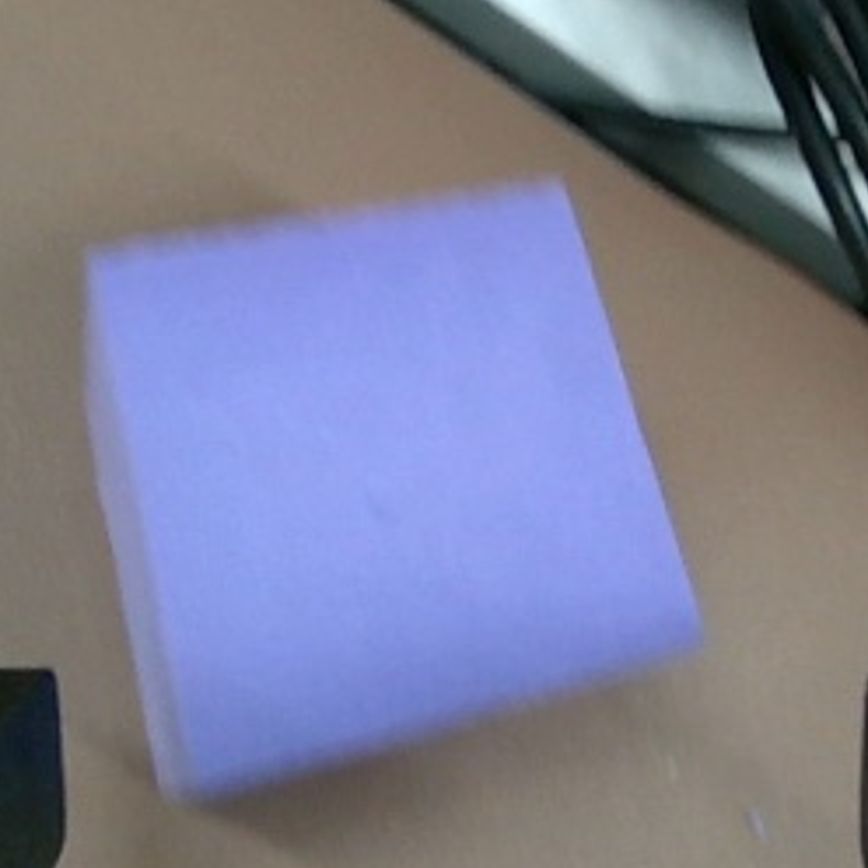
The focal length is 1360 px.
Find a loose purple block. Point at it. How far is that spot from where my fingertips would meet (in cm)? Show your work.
Where the fingertips would meet: pixel (461, 751), depth ≈ 16.4 cm
Loose purple block: pixel (379, 467), depth ≈ 15.5 cm
Ahead = object depth - fingertip depth = 15.5 - 16.4 = -0.9 cm
Right of the fingertips ≈ -0.9 cm
Down from the fingertips ≈ -3.6 cm
Straight-line distance = √(ahead² + right² + down²) = √((-0.9)² + (-0.9)² + (-3.6)²) = 3.8 cm
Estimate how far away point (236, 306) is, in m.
0.157
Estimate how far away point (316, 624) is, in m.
0.147
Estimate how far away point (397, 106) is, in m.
0.243
